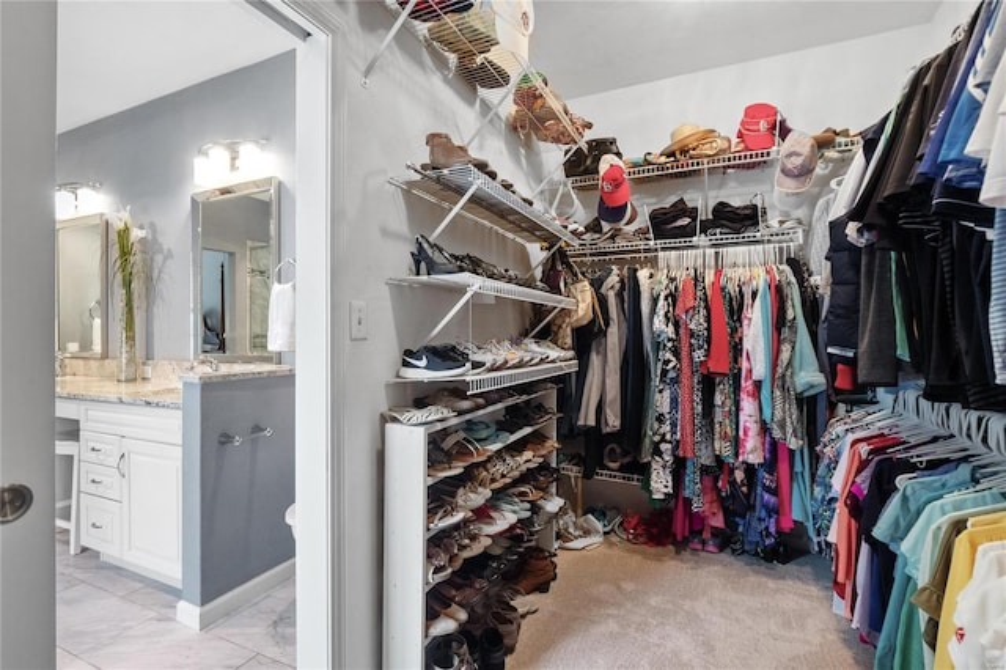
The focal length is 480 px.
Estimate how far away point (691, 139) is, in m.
2.62
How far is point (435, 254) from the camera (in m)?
1.63
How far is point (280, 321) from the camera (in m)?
2.21
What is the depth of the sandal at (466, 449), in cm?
166.6
